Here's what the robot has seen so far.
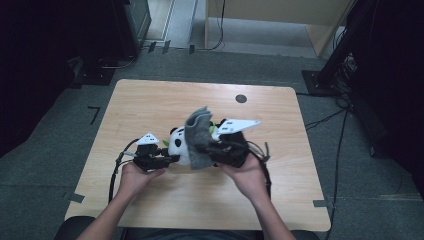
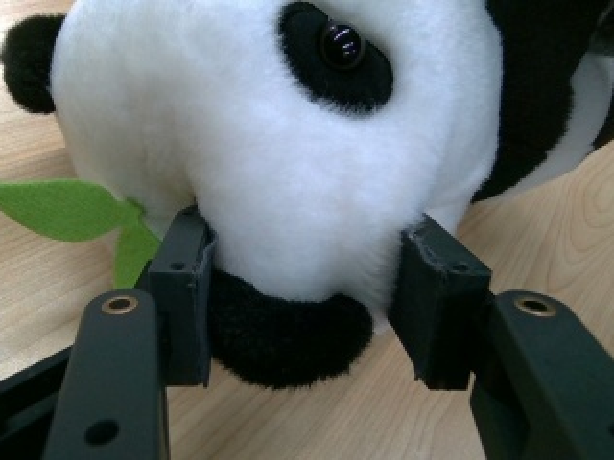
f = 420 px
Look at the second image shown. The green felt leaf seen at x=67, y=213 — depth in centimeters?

About 10.9 centimeters.

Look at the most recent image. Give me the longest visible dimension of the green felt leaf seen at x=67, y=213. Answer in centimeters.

3.4 centimeters end to end.

